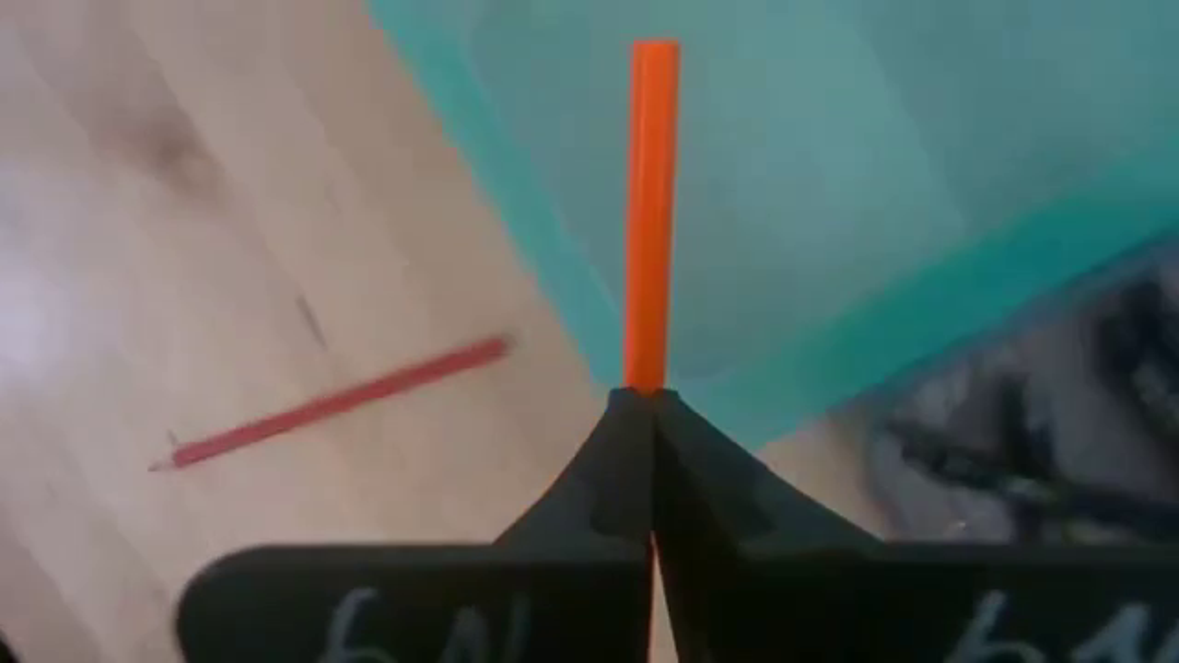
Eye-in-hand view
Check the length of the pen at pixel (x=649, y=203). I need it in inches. 2.2
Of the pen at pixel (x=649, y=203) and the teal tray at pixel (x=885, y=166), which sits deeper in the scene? teal tray
